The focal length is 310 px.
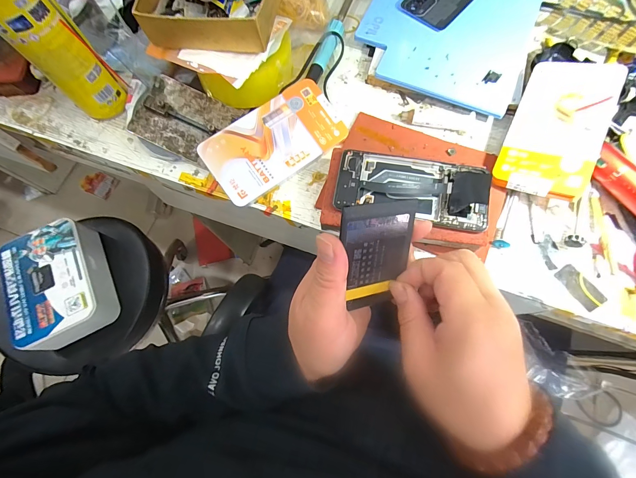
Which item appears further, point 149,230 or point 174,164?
point 149,230

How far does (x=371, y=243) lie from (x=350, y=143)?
213mm

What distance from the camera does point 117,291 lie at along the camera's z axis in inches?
26.19

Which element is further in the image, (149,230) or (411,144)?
(149,230)

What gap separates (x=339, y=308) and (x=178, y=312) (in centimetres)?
101.3

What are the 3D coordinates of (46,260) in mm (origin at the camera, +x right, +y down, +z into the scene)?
(-534, 43, 614)

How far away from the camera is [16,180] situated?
127.7 centimetres

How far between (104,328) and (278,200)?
528 mm

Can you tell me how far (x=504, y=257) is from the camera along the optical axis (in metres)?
0.35

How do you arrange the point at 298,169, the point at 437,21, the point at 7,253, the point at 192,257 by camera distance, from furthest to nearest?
the point at 192,257, the point at 7,253, the point at 437,21, the point at 298,169

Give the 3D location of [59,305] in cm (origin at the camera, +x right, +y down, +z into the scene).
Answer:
(-48.1, 12.4, 58.2)

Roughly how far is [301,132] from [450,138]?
0.632 ft

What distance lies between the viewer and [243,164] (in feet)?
1.23

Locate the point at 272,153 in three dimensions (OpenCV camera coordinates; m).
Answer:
(-0.055, -0.104, 0.379)

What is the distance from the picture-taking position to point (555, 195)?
0.34m

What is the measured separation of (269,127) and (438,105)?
231 mm

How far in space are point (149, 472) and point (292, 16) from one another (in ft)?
1.69

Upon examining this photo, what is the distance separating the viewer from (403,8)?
44.2 centimetres

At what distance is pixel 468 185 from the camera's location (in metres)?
0.33

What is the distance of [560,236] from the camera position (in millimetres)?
360

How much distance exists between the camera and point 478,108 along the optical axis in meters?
0.40

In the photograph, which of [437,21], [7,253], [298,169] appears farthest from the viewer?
[7,253]

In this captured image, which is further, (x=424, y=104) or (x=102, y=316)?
(x=102, y=316)
